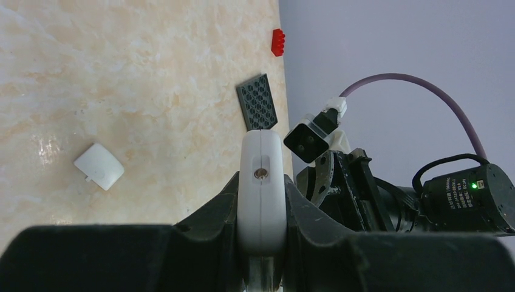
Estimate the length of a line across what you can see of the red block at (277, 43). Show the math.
True size ~ 7.3 cm
Edges: (276, 56), (279, 29)
Size in the image = sqrt((279 - 276)**2 + (56 - 29)**2) = 27 px
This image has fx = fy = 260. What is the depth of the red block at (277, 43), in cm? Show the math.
Depth = focal length * true size / size in the image = 260 * 7.3 / 27 = 70.3 cm
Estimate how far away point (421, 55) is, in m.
0.65
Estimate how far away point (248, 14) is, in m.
0.60
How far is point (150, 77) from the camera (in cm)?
36.4
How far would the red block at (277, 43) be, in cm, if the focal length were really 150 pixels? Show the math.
Depth = focal length * true size / size in the image = 150 * 7.3 / 27 = 40.6 cm
